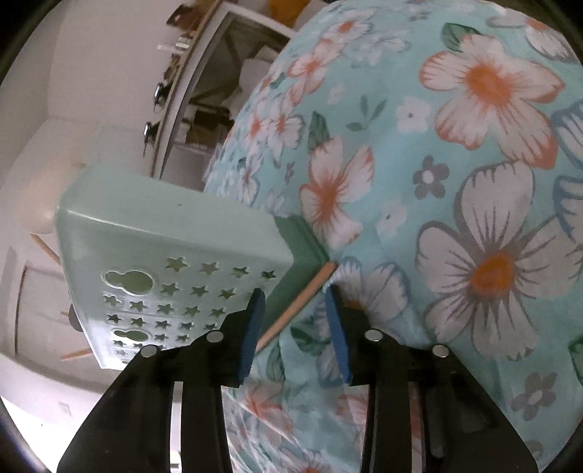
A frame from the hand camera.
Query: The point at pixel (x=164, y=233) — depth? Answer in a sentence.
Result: It's about 3.1 inches away.
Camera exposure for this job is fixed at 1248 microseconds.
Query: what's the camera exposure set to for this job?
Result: 1248 microseconds
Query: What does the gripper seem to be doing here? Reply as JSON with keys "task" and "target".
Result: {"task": "reaching toward a thin stick, probably to pick it up or having just put it down", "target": "thin tan stick"}
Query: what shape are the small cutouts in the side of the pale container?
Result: Most of them are small stars.
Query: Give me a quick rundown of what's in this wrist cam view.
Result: A pale container with a pattern of star-shaped holes sits on the left, next to a light blue cloth printed with white and orange flowers. A thin tan stick lies on the cloth near the container's edge, just past the dark gripper jaws at the bottom. The background on the left is blurry and distorted by the wide lens.
